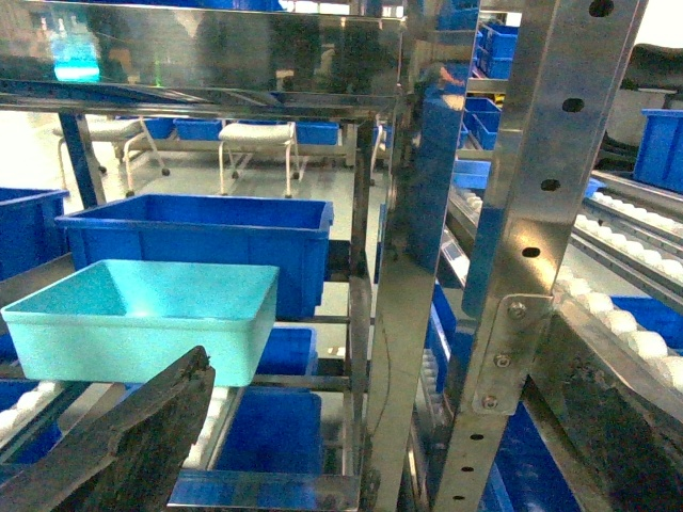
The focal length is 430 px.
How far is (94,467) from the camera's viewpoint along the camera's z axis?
6.4 centimetres

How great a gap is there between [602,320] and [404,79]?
0.292 metres

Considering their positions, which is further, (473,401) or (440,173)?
(473,401)

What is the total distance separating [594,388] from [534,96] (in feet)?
0.703

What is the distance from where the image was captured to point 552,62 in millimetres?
241

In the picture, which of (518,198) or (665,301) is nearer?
(518,198)

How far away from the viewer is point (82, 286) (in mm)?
710

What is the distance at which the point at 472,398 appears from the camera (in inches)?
14.61

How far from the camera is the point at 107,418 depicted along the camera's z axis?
0.081 m

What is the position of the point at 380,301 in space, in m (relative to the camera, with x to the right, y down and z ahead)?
(0.021, 0.025, 0.288)

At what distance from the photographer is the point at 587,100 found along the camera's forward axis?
25.0 cm

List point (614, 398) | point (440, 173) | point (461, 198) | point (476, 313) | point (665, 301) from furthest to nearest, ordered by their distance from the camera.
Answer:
point (461, 198)
point (665, 301)
point (476, 313)
point (440, 173)
point (614, 398)

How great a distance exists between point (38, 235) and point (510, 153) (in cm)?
110.5

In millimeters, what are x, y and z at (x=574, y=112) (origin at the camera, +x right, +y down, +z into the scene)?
(133, -90, 254)

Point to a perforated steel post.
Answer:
(534,236)

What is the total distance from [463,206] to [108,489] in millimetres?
692

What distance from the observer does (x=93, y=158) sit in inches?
40.87

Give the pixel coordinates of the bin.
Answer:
(140, 321)

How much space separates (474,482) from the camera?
0.431 meters
